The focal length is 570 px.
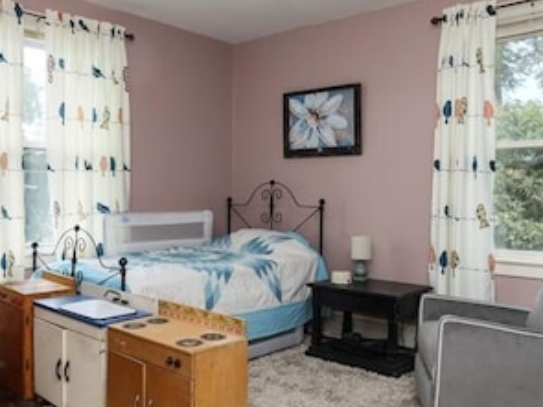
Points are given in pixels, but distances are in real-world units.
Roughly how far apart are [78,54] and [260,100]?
71.1 inches

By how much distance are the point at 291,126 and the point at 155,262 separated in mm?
1879

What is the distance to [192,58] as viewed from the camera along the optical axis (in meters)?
5.09

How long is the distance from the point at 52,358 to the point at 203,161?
8.70 ft

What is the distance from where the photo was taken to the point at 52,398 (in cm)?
290

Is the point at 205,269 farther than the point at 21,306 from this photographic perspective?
Yes

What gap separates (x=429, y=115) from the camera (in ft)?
14.1

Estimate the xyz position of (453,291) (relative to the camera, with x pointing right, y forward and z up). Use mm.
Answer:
(1236, 4047, -615)

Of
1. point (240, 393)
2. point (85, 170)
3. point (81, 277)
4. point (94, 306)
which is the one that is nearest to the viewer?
point (240, 393)

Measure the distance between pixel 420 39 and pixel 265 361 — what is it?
2588mm

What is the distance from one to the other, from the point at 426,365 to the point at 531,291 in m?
1.29

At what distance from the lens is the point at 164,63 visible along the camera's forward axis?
484 cm

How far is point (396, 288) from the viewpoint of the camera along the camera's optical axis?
13.4 ft

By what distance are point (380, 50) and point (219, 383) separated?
3.15m

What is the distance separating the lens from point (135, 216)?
4.34 metres

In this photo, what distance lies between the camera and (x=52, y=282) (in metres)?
3.37

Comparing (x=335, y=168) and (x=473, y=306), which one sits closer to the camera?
(x=473, y=306)

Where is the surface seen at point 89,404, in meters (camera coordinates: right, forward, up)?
(-0.89, 2.66, -0.98)

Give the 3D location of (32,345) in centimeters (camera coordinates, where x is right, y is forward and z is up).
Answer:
(-135, 306, -80)

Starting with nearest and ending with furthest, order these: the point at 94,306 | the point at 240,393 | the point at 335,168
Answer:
the point at 240,393 < the point at 94,306 < the point at 335,168

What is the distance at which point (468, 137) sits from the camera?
4.01m

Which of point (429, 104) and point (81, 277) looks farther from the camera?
point (429, 104)

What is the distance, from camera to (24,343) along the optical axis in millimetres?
3047
